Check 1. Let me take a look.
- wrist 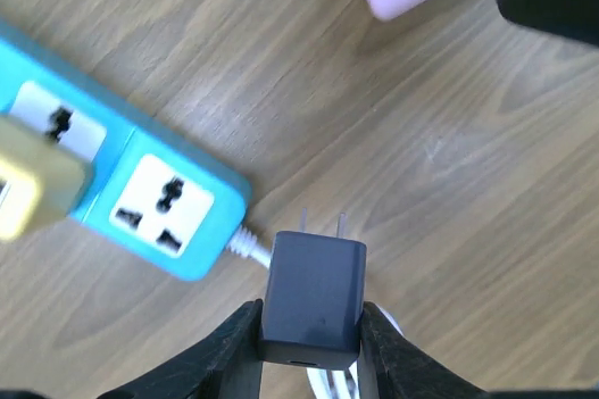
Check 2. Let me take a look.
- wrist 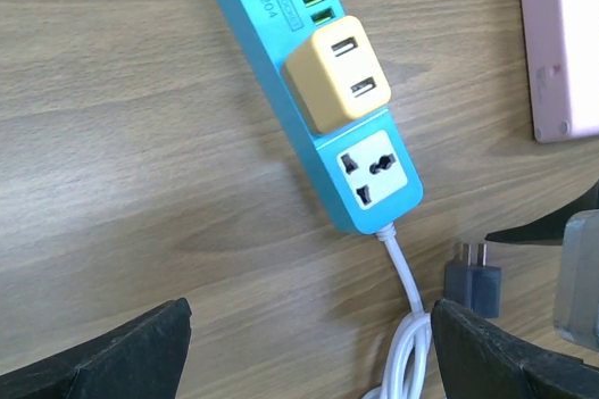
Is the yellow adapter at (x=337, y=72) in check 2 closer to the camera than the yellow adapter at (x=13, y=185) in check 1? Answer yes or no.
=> no
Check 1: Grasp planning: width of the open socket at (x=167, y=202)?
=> 3.4 centimeters
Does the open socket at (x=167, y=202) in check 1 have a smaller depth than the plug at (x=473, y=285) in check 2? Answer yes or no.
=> yes
